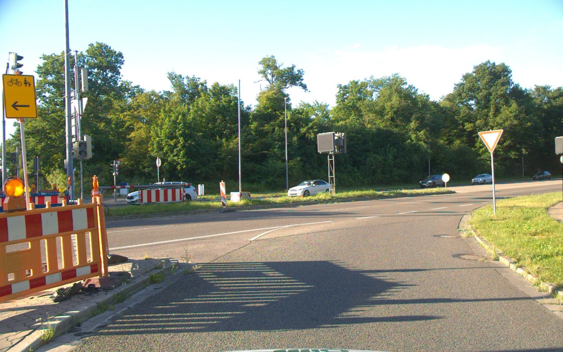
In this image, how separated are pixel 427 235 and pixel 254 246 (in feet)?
15.1

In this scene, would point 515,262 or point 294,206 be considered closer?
point 515,262

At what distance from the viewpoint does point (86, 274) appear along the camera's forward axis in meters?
5.98

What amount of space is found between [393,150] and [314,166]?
15.7 metres

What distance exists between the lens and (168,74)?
79.5 m

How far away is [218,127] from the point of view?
63.1m

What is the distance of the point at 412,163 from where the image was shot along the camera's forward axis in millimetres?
72758

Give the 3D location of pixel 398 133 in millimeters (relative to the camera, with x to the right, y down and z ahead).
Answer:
(17456, -5909, 73262)

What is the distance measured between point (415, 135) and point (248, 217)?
191 ft

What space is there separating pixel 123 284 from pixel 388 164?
63.2 m

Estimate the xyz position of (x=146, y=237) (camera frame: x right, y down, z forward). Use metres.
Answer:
(-3.63, 1.59, 12.31)

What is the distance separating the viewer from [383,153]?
6898 cm

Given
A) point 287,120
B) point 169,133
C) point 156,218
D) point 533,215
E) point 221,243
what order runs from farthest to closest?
1. point 287,120
2. point 169,133
3. point 156,218
4. point 533,215
5. point 221,243

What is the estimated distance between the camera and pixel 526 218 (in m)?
14.6

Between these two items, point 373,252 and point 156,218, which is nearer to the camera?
point 373,252

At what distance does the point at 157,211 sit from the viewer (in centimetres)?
1940

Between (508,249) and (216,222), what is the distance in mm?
9807

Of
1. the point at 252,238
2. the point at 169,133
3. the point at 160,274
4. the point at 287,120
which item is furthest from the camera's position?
the point at 287,120

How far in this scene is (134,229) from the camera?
47.6ft

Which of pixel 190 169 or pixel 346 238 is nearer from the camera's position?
pixel 346 238

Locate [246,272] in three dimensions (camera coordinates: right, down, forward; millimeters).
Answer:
(-632, 1498, 7488)

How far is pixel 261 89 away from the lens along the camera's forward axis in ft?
208

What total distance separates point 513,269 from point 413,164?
66.5 meters
